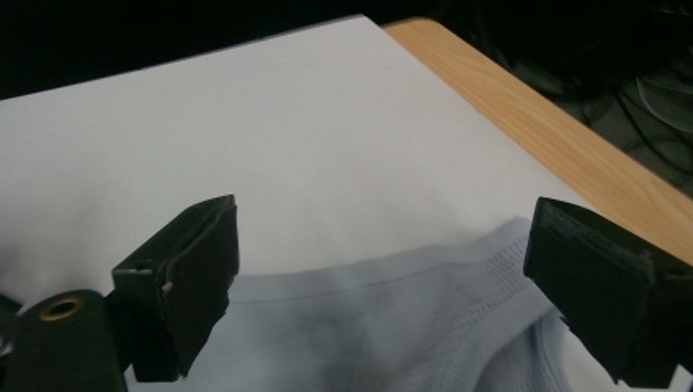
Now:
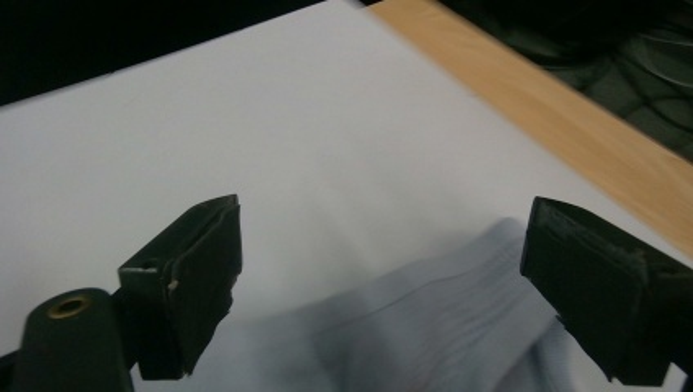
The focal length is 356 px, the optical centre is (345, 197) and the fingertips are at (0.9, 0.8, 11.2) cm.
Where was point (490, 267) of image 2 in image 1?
[497, 258]
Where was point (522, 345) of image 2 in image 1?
[521, 324]
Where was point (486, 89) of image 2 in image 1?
[490, 108]
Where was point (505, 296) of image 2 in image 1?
[509, 285]
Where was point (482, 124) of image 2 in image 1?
[486, 138]
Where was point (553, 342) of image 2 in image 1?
[549, 324]
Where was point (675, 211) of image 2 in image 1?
[660, 229]
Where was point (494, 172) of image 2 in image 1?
[496, 180]
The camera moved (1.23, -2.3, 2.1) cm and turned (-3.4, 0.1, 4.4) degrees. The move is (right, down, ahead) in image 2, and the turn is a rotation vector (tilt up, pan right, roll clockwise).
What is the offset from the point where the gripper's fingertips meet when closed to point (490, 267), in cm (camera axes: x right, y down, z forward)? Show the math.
Same point in image 1: (497, 258)
Lens distortion: small
With the camera's turn undone = (497, 258) rotated by (3.4, -0.1, -4.4) degrees = (499, 225)
Disparity in y = 225 - 267 = -42 px
Pixels from centre = 225 - 197 = 28 px
Depth = (focal length · move down - pixels from centre · move ahead) / disparity = (356 · (-2.3) - 28 · 2.1) / (-42) = (-818.8 - 58.8) / (-42) = -877.6 / (-42) = 20.9 cm
Right of the camera = (x - centre x) · depth / focal length = (490 - 345) · 20.9 / 356 = 8.5 cm
Down from the camera = (y - centre y) · depth / focal length = (267 - 197) · 20.9 / 356 = 4.1 cm
Offset = (right, down, depth) - fingertips = (8.5, 4.1, 20.9) - (0.9, 0.8, 11.2) = (7.6, 3.3, 9.7) cm
Between the fingers? no
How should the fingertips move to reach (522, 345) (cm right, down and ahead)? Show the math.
Same point in image 1: (521, 324)
Lens distortion: small
With the camera's turn undone = (521, 324) rotated by (3.4, -0.1, -4.4) degrees = (525, 287)
Disparity in y = 287 - 345 = -58 px
Pixels from centre = 287 - 197 = 90 px
Depth = (focal length · move down - pixels from centre · move ahead) / disparity = (356 · (-2.3) - 90 · 2.1) / (-58) = (-818.8 - 189) / (-58) = -1007.8 / (-58) = 17.4 cm
Right of the camera = (x - centre x) · depth / focal length = (522 - 345) · 17.4 / 356 = 8.7 cm
Down from the camera = (y - centre y) · depth / focal length = (345 - 197) · 17.4 / 356 = 7.2 cm
Offset = (right, down, depth) - fingertips = (8.7, 7.2, 17.4) - (0.9, 0.8, 11.2) = (7.8, 6.4, 6.2) cm
Between the fingers? no
